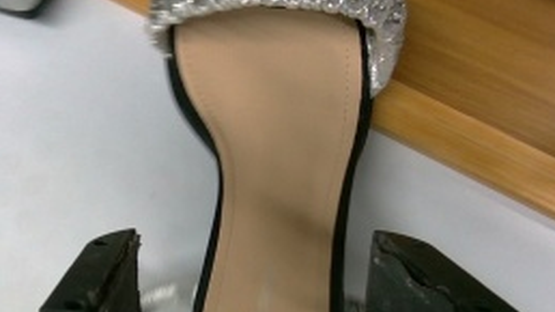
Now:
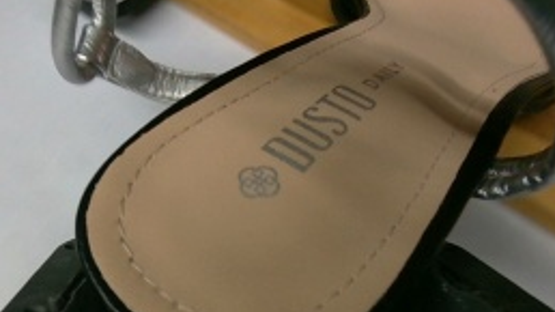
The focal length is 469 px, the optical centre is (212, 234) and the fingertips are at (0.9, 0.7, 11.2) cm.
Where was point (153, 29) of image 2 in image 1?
[65, 13]
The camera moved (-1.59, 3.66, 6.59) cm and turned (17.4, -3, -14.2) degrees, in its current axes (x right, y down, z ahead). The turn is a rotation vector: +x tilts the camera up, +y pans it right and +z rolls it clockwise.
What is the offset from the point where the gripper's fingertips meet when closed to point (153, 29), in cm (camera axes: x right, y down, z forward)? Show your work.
Match in image 1: (65, 13)
Lens distortion: small
Without the rotation = (65, 13) rotated by (-17.4, 3, 14.2) degrees = (140, 147)
Parallax in y = 147 - 29 = 118 px
Pixels from centre = 147 - 234 = -87 px
Depth = (focal length * move down - pixels from centre * move ahead) / parallax = (469 * 3.66 - (-87) * 6.59) / 118 = (1716.54 - (-573.33)) / 118 = 2289.87 / 118 = 19.4 cm
Right of the camera = (x - centre x) * depth / focal length = (153 - 212) * 19.4 / 469 = -2.4 cm
Down from the camera = (y - centre y) * depth / focal length = (29 - 234) * 19.4 / 469 = -8.5 cm
Offset = (right, down, depth) - fingertips = (-2.4, -8.5, 19.4) - (0.9, 0.7, 11.2) = (-3.3, -9.2, 8.2) cm
Would the fingertips close on that exact spot? no
